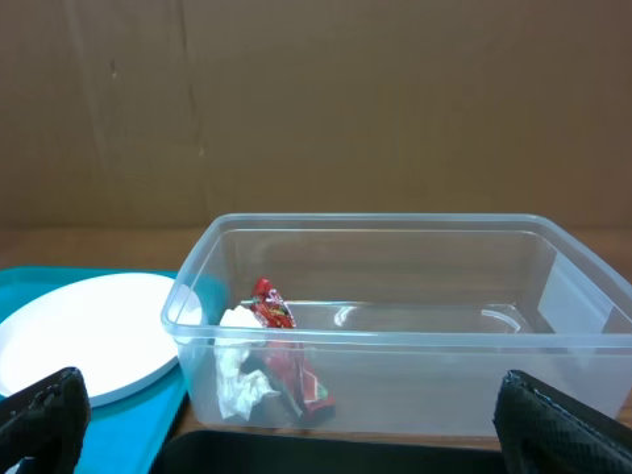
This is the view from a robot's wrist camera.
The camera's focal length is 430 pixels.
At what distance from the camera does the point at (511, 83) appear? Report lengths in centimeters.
53.8 centimeters
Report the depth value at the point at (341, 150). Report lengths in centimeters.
57.9 centimeters
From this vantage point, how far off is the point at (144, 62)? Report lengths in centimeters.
53.1 centimeters
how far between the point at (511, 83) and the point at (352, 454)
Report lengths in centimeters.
48.2 centimeters
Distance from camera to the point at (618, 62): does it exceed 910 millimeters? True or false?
false
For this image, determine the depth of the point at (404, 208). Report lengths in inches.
24.2 inches
